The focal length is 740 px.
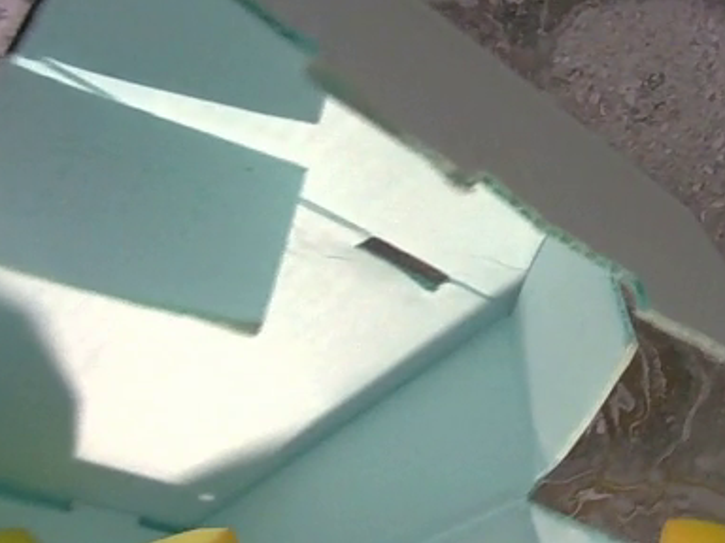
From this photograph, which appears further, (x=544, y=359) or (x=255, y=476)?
(x=255, y=476)

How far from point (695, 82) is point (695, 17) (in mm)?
19

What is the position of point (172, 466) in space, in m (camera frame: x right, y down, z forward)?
(-0.051, 0.053, 0.205)

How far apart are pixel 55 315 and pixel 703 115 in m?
0.176

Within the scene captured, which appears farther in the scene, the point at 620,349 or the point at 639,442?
the point at 639,442

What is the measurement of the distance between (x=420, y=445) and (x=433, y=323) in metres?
0.029

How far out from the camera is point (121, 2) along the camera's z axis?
100 millimetres

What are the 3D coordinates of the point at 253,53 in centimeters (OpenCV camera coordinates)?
(-1.5, -3.0, 10.4)

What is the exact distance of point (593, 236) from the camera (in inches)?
3.13

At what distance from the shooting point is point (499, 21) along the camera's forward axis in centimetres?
26.6

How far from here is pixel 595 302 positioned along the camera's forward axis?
11.6cm

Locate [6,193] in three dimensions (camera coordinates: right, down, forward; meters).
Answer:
(-0.043, -0.010, 0.095)

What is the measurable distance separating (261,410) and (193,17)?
0.107 meters

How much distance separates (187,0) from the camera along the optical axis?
9.8 centimetres

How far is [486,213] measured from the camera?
5.21 inches

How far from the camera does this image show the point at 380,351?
165 millimetres

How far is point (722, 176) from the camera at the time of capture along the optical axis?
198 millimetres

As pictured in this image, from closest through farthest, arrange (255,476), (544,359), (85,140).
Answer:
1. (85,140)
2. (544,359)
3. (255,476)

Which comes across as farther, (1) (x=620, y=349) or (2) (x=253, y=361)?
(2) (x=253, y=361)

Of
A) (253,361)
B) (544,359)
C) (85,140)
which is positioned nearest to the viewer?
(85,140)

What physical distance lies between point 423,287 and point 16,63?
0.079 meters

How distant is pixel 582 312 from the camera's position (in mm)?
120

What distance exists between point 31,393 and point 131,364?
0.090 feet
